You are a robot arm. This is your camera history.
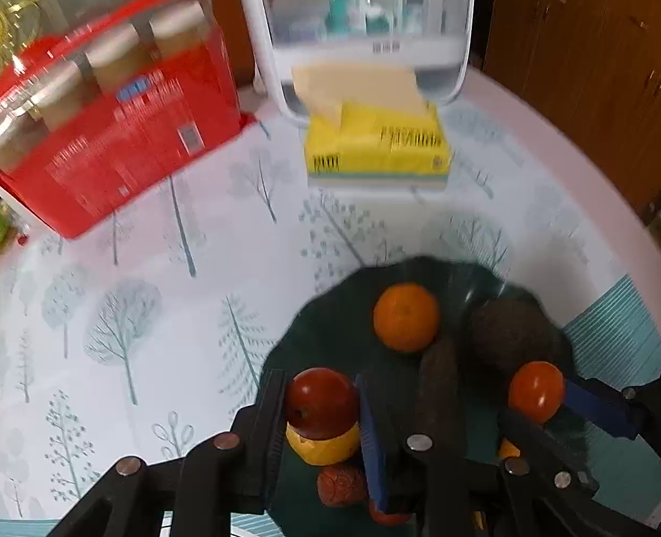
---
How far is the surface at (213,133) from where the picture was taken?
34.2 centimeters
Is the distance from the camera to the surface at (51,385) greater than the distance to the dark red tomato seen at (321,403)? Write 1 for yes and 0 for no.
1
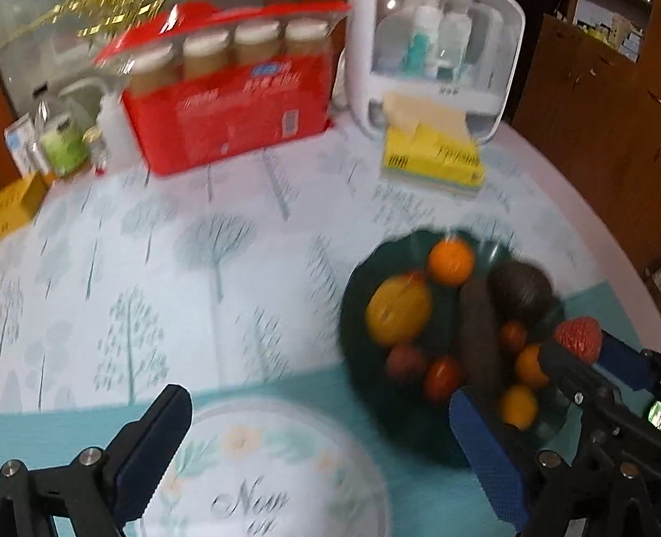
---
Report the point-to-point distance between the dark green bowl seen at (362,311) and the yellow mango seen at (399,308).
4.1 centimeters
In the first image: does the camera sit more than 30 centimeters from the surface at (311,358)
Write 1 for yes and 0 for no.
0
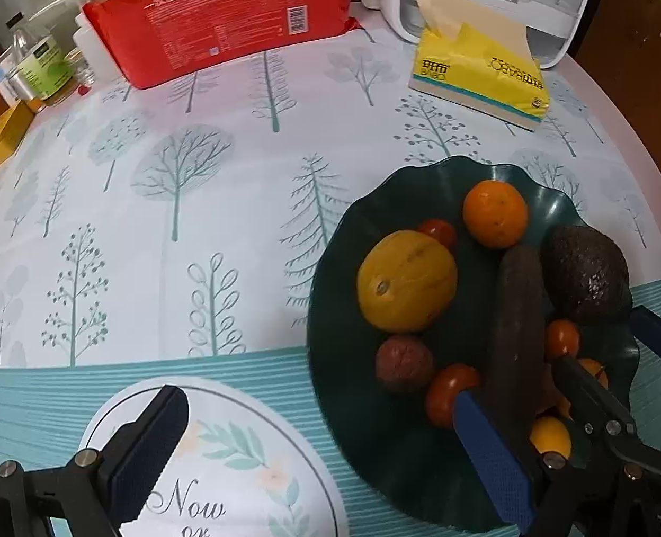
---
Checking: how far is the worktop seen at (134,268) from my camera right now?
21.1 centimeters
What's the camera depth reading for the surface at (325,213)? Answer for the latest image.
22.4 centimeters
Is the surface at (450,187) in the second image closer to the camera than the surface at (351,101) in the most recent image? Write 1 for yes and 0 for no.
0
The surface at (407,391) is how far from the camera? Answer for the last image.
15.7 centimeters
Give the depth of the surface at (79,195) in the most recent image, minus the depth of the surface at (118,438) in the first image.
4.7 centimeters
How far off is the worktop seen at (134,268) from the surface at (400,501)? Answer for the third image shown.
23.2 centimeters
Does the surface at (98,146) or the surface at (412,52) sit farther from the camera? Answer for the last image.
the surface at (412,52)
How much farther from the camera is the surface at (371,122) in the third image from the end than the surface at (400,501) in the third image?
13.9 centimeters
